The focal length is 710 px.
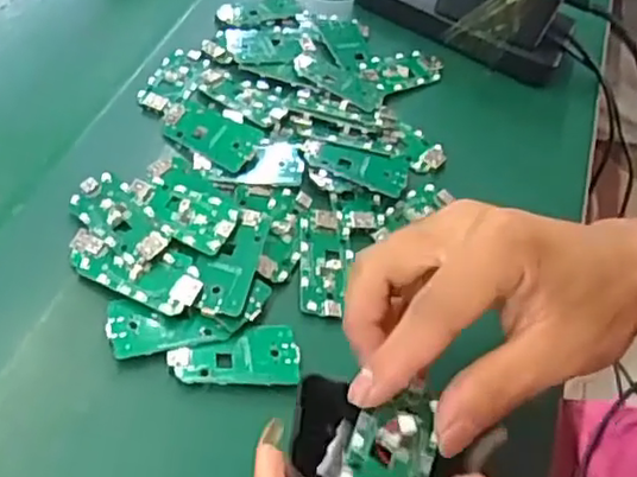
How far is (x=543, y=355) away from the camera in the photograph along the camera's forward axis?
0.971 feet

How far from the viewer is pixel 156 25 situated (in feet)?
1.714

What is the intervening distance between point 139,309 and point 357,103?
8.08 inches

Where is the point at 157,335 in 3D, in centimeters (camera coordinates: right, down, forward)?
(-8.0, 4.5, 34.7)

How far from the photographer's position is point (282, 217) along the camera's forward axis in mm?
412

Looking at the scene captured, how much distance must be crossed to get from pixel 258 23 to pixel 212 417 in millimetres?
286

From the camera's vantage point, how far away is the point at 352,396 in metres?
0.291

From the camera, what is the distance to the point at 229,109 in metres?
0.434

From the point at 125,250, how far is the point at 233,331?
0.229ft

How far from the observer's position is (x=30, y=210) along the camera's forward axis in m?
0.379

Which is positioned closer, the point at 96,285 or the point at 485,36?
the point at 96,285

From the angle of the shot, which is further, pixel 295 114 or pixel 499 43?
pixel 499 43

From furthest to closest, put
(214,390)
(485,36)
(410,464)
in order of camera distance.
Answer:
(485,36) > (214,390) > (410,464)

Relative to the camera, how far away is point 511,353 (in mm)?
297

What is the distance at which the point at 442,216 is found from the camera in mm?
312

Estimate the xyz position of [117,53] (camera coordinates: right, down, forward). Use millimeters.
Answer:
(-154, -141, 510)

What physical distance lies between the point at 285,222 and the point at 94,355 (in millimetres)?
128

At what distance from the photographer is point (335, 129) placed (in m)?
0.451

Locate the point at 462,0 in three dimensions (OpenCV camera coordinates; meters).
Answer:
(0.101, -0.172, 0.507)

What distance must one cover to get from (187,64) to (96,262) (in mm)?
171

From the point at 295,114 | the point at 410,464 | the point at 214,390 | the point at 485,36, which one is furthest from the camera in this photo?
the point at 485,36

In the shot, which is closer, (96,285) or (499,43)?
(96,285)

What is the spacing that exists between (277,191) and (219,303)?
0.281 ft
